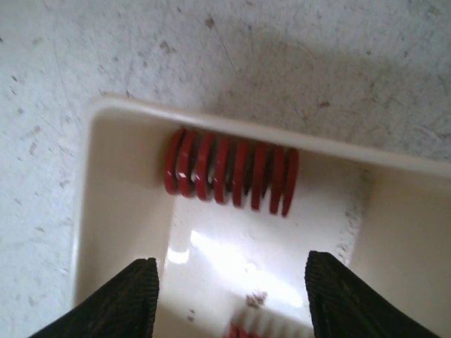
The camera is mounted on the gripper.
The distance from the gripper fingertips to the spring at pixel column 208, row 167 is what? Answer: The spring at pixel column 208, row 167 is 1.6 in away.
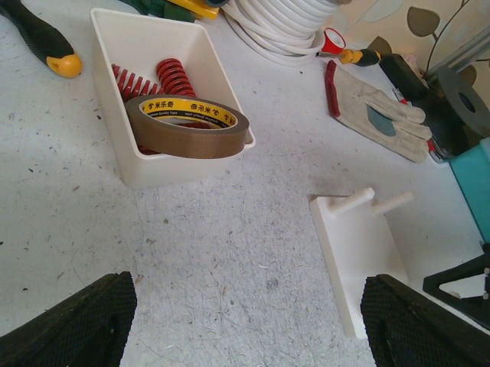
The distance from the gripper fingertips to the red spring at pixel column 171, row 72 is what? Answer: The red spring at pixel column 171, row 72 is 10.9 in away.
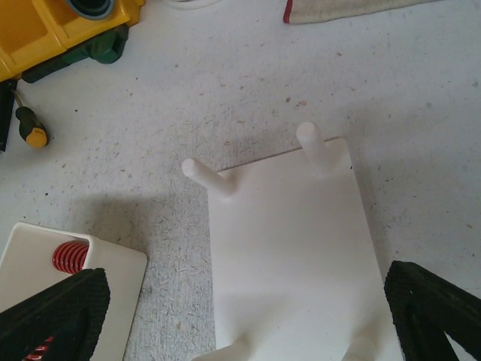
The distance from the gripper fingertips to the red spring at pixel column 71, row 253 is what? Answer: The red spring at pixel column 71, row 253 is 9.5 in away.
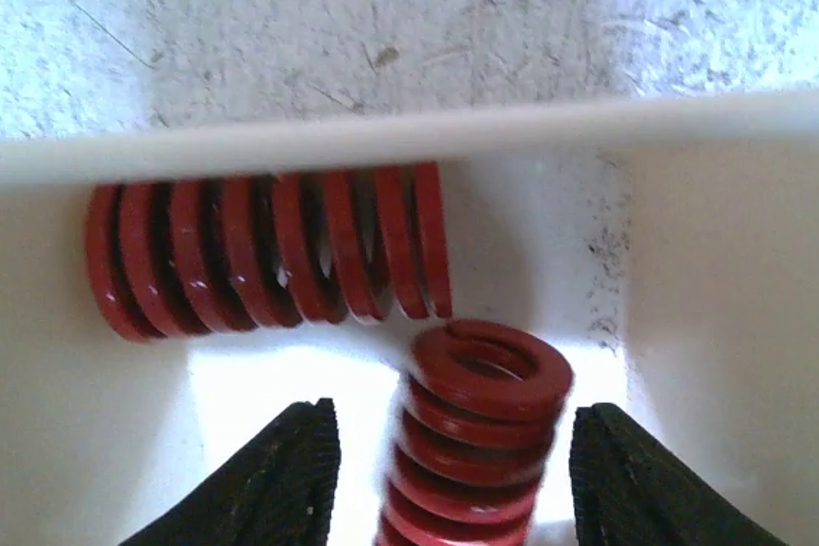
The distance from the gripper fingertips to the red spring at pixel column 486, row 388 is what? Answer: The red spring at pixel column 486, row 388 is 0.4 in away.
